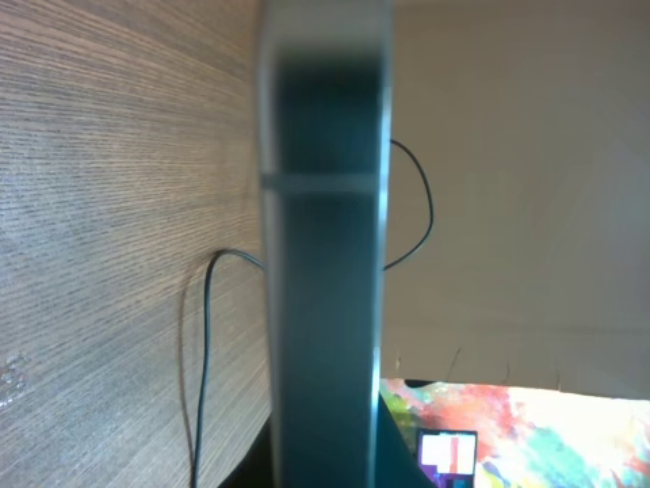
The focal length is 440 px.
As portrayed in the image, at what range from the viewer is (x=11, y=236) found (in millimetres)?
169

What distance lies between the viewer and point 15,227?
171 millimetres

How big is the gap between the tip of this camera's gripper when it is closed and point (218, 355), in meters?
0.27

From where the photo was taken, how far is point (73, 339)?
0.20m

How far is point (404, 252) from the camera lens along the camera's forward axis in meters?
0.85

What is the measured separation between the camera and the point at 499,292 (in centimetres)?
82.6

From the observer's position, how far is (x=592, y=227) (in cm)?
77.4

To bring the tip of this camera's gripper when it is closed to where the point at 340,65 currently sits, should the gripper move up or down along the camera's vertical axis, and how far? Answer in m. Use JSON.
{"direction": "up", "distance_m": 0.053}

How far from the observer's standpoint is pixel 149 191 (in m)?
0.25

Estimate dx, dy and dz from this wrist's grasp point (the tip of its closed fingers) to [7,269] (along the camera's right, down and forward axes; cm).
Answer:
(-12.2, -2.5, 7.3)

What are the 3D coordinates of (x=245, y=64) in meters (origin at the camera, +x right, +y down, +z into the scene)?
(-0.066, -0.150, 0.368)

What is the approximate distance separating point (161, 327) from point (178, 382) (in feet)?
0.15

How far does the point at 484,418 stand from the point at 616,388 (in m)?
1.64

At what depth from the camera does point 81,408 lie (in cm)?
20.7

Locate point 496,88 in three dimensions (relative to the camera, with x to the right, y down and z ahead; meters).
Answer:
(0.301, -0.272, 0.762)

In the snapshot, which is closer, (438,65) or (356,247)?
(356,247)

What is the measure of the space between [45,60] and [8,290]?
0.09 m

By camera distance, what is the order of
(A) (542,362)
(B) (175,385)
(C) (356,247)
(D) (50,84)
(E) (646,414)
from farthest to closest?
(E) (646,414) > (A) (542,362) > (B) (175,385) > (D) (50,84) > (C) (356,247)

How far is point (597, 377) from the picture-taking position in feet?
2.70

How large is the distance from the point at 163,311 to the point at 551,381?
2.691 feet

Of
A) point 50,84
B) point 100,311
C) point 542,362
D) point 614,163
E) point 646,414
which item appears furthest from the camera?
point 646,414

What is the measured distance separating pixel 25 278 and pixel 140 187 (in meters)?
0.08

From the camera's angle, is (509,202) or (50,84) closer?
(50,84)

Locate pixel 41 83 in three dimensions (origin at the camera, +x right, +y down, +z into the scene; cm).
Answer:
(-11.5, -6.5, 17.9)

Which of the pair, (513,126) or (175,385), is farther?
(513,126)

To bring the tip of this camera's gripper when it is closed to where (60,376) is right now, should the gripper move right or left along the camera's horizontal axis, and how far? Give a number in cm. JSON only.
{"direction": "left", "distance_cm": 11.8}

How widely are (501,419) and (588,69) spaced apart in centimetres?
203.4
